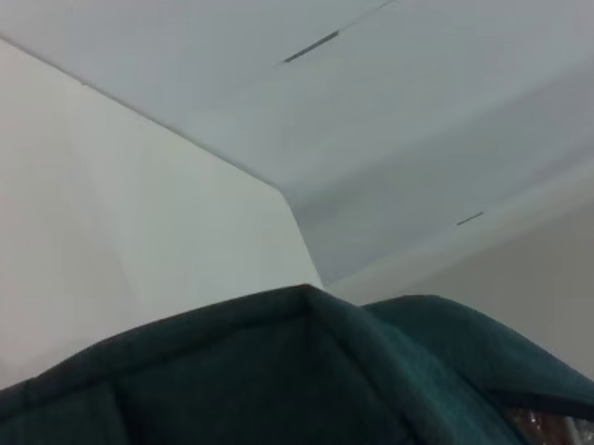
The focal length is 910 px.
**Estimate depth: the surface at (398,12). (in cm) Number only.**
62.9

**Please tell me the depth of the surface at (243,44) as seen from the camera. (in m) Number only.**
0.590

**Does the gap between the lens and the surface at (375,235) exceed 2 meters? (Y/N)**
N.

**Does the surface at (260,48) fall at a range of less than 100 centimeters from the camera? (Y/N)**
Y.

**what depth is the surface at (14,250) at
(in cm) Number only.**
41.3

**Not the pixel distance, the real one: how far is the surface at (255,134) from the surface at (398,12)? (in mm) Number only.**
163

